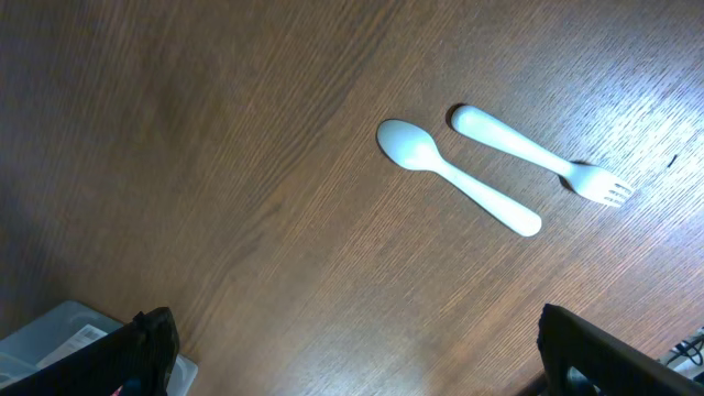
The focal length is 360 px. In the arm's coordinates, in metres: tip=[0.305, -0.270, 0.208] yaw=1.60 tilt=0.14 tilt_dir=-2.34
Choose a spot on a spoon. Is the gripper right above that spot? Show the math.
Spoon: at (407, 143)
Where the gripper would land: (375, 155)
Error right in the image: about 0.025 m
Error up in the image: about 0.012 m
Image right, in the arm's axes = (cos(yaw), sin(yaw)) = (cos(1.60), sin(1.60)) = (-0.029, 1.000)
Image up, in the arm's axes = (-sin(yaw), cos(yaw)) = (-1.000, -0.029)
Move = error right * image right + error up * image up = 0.025 * (-0.029, 1.000) + 0.012 * (-1.000, -0.029) = (-0.013, 0.025) m
Goal = tip + move = (0.305, -0.270) + (-0.013, 0.025) = (0.292, -0.245) m
Length of the move = sqrt((-0.013)^2 + 0.025^2) = 0.028 m
Lined up (within 0.02 m)? 0.028 >= 0.02, so no
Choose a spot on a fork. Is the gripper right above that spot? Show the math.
Fork: at (595, 183)
Where the gripper would land: (375, 155)
Error right in the image: about 0.174 m
Error up in the image: about -0.015 m
Image right, in the arm's axes = (cos(yaw), sin(yaw)) = (cos(1.60), sin(1.60)) = (-0.029, 1.000)
Image up, in the arm's axes = (-sin(yaw), cos(yaw)) = (-1.000, -0.029)
Move = error right * image right + error up * image up = 0.174 * (-0.029, 1.000) + (-0.015) * (-1.000, -0.029) = (0.010, 0.174) m
Goal = tip + move = (0.305, -0.270) + (0.010, 0.174) = (0.315, -0.096) m
Length of the move = sqrt(0.010^2 + 0.174^2) = 0.174 m
Lined up (within 0.02 m)? 0.174 >= 0.02, so no
